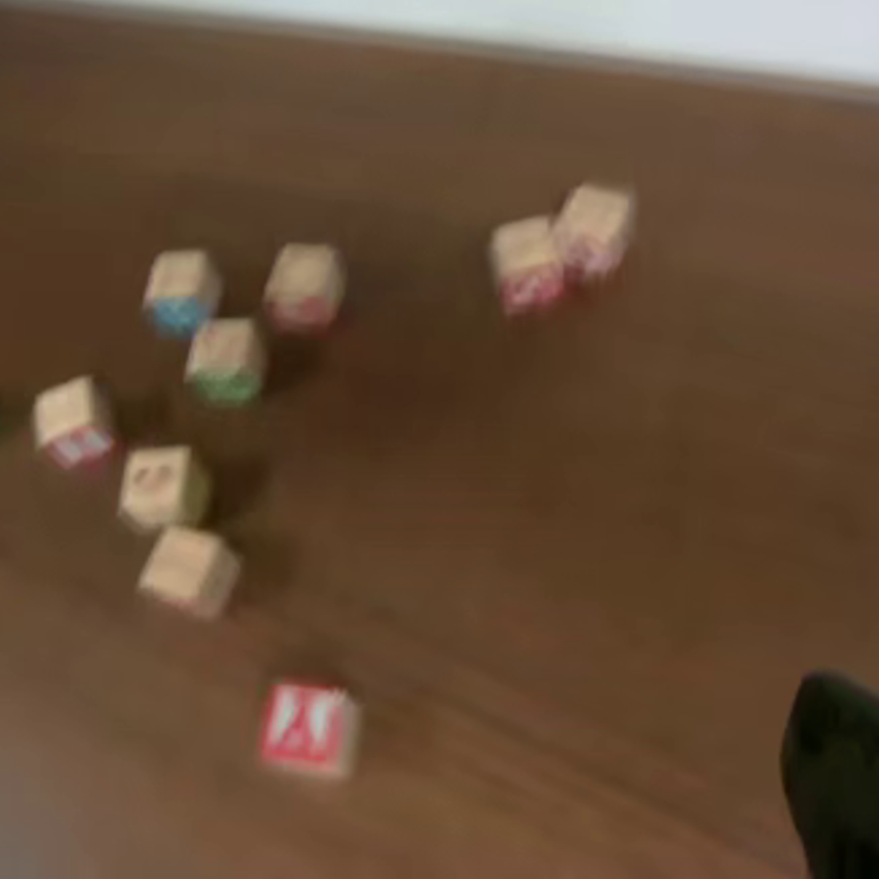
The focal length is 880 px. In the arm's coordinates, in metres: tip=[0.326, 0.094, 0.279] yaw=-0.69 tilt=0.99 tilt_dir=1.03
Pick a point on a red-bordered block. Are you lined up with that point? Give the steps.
Red-bordered block: at (306, 726)
Going straight down, the gripper lands at: (523, 864)
Gap right in the image ≈ -0.081 m
Gap up in the image ≈ 0.048 m
Image right, in the arm's axes = (cos(yaw), sin(yaw)) = (cos(-0.69), sin(-0.69)) = (0.771, -0.637)
Image up, in the arm's axes = (-sin(yaw), cos(yaw)) = (0.637, 0.771)
Move = gap right · image right + gap up · image up = -0.081 · (0.771, -0.637) + 0.048 · (0.637, 0.771) = (-0.032, 0.089) m
New position = tip + move = (0.326, 0.094) + (-0.032, 0.089) = (0.294, 0.183) m
Length of the move = √((-0.032)² + 0.089²) = 0.095 m
Lined up (within 0.02 m)? 0.095 ≥ 0.02, so no
